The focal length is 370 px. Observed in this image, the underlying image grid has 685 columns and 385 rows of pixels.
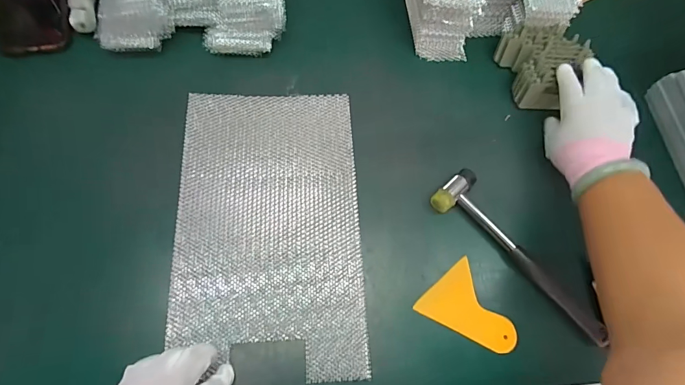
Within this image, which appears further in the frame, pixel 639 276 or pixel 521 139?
pixel 521 139

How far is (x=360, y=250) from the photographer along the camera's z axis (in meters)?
0.41

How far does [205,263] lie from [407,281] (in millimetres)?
223

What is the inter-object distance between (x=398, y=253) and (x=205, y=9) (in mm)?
387

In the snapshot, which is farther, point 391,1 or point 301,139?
point 391,1

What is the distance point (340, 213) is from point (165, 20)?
12.63 inches

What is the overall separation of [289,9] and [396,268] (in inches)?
14.88

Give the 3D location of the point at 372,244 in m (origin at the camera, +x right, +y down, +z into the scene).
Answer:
(0.034, 0.060, 0.420)

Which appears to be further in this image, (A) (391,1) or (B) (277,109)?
(A) (391,1)

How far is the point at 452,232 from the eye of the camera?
437 millimetres

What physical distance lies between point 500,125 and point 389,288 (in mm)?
267

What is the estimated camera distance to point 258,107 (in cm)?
46.7

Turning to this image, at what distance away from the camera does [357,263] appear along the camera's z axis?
0.41 meters

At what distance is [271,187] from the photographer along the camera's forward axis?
430 millimetres

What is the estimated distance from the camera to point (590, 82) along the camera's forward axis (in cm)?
44.5

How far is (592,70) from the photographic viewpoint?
0.45 m

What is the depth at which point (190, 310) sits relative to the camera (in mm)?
377

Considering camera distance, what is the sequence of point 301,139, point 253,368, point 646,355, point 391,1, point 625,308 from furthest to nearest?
point 391,1
point 301,139
point 253,368
point 625,308
point 646,355

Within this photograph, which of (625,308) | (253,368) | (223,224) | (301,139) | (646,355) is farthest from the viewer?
(301,139)

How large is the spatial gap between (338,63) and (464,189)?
23.5cm

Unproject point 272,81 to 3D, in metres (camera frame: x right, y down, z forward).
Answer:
(-0.092, -0.147, 0.482)

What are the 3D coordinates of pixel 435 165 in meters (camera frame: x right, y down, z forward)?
(0.119, -0.034, 0.471)

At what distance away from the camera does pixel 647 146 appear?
0.53m
